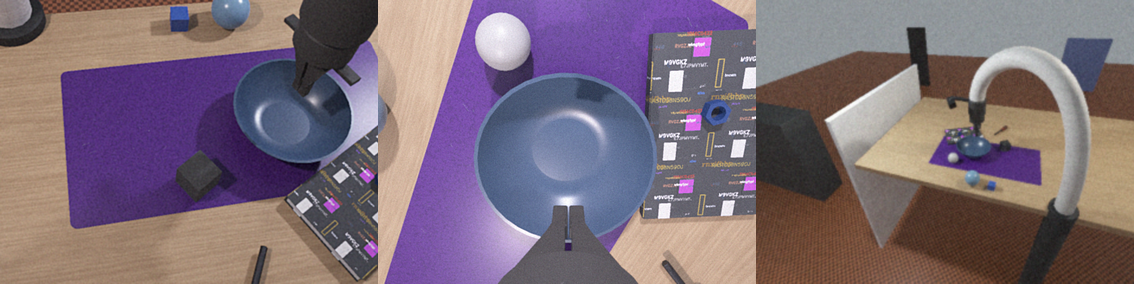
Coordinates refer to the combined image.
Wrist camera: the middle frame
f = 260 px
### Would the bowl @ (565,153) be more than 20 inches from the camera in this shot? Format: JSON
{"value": false}

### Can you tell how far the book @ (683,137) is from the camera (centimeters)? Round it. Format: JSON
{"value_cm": 24}

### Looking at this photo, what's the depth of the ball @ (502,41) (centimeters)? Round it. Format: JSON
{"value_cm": 19}

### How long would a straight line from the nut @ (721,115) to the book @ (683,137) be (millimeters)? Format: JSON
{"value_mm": 36}

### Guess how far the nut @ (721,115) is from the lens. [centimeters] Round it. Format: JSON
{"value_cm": 23}

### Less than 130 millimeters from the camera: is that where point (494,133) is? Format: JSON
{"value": false}

